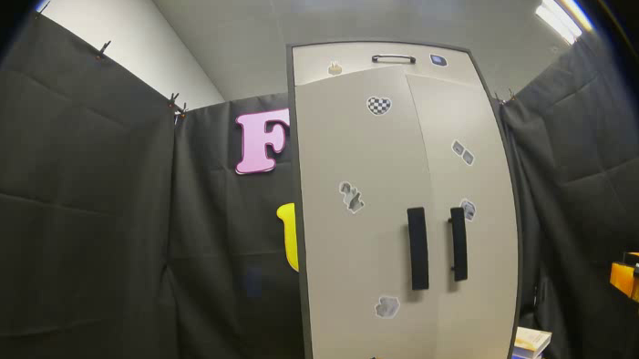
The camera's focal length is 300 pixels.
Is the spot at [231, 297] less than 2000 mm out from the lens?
Yes.

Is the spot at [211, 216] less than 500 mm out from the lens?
No.

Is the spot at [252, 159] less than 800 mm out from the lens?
No.

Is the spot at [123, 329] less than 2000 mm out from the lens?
Yes.

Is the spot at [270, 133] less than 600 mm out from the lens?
No.

